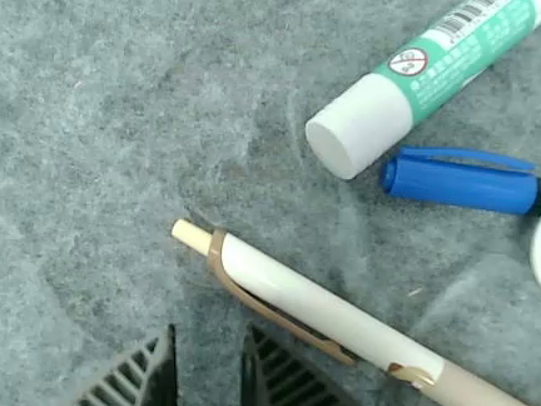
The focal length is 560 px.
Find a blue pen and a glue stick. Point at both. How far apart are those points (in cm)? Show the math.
Blue pen: at (416, 176), depth ≈ 16.0 cm
Glue stick: at (380, 109), depth ≈ 15.6 cm
Difference in the image plane ≈ 2.1 cm
Depth difference = 16.0 - 15.6 = 0.4 cm
Total distance = √(difference in the image plane² + depth difference²) = √(2.1² + 0.4²) = 2.1 cm
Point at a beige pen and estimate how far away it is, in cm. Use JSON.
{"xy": [268, 286], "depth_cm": 15.3}
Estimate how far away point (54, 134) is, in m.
0.173
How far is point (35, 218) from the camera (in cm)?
17.0
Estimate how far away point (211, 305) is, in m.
0.161
